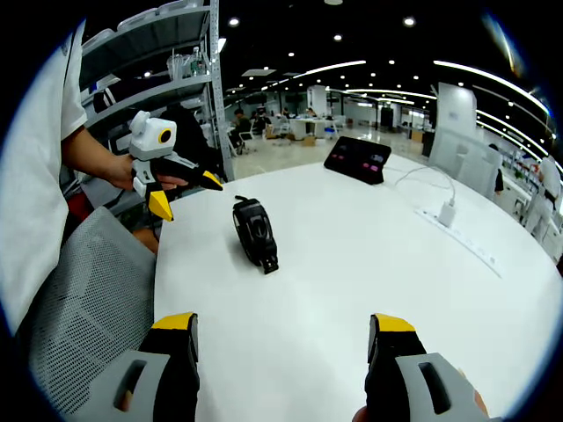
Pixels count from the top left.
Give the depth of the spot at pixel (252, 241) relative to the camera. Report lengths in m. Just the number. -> 0.268
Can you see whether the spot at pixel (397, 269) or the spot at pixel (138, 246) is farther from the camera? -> spot at pixel (138, 246)
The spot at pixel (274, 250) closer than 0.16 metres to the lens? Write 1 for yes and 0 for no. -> 0
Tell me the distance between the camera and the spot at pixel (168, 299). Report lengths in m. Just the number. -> 0.229
